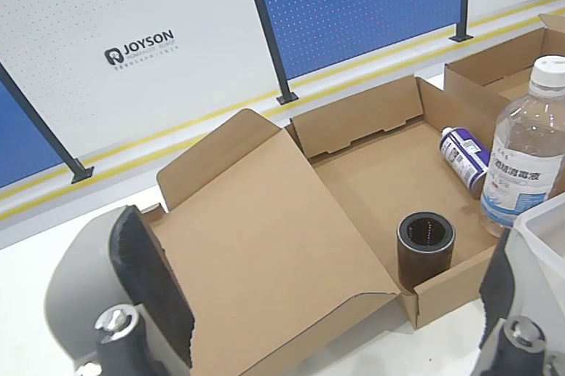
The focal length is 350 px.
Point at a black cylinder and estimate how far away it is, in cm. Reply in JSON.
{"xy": [425, 234], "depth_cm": 32.5}
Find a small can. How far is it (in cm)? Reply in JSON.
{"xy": [461, 148], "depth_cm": 42.5}
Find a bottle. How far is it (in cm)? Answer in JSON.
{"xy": [535, 132], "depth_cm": 28.1}
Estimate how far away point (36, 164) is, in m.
2.20
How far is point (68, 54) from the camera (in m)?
1.90
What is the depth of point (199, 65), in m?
2.21
